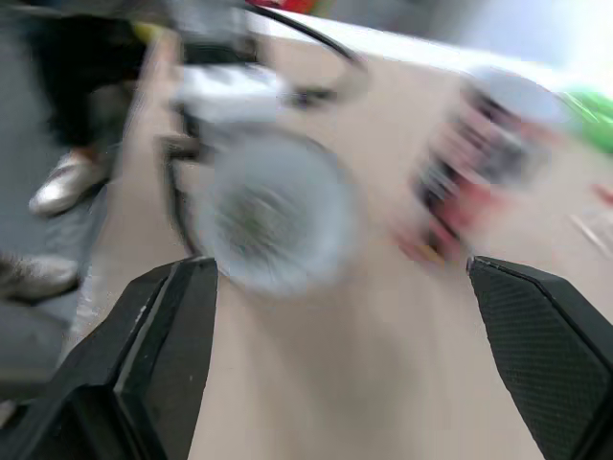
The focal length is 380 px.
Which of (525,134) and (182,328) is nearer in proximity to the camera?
(182,328)

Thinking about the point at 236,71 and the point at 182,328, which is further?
the point at 236,71

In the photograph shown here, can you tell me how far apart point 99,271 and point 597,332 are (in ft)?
0.933

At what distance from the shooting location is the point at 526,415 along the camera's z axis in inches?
3.07

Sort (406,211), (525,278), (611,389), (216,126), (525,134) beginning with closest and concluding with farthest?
(611,389) < (525,278) < (216,126) < (525,134) < (406,211)

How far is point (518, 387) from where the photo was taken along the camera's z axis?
0.264ft

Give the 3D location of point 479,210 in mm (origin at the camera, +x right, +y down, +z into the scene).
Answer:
(131, -17, 283)

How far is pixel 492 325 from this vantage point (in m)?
0.092

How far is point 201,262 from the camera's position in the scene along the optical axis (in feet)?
0.293

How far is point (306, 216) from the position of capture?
0.162m

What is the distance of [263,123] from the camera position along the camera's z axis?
0.589ft

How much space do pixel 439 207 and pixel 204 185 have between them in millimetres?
198

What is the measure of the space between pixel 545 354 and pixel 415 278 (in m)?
0.244

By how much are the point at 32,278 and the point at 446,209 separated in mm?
982

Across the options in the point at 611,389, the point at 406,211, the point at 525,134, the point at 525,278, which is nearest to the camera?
the point at 611,389

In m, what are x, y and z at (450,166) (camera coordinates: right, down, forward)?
(0.104, -0.048, 0.269)

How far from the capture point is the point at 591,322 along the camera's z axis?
0.066 metres

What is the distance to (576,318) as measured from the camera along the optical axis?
2.62 inches

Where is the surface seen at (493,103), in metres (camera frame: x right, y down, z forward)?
(0.118, -0.082, 0.233)

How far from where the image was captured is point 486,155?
248mm

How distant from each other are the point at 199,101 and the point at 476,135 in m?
0.180

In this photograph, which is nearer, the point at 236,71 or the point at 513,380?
the point at 513,380

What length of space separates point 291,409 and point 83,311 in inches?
5.96
